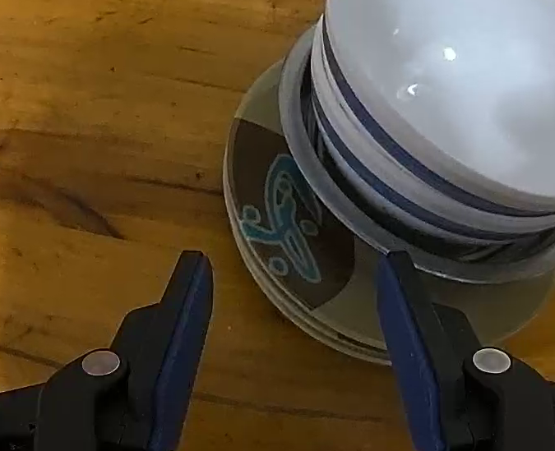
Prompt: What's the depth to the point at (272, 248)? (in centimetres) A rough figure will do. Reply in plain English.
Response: Somewhere near 17 cm.

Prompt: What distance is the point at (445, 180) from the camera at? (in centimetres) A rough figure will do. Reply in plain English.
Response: It's roughly 12 cm from the lens.

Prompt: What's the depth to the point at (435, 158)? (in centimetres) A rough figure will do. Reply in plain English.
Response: Looks like 12 cm.

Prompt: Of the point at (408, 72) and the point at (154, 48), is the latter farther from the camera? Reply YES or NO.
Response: YES

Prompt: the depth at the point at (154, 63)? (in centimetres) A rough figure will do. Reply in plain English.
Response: About 24 cm.

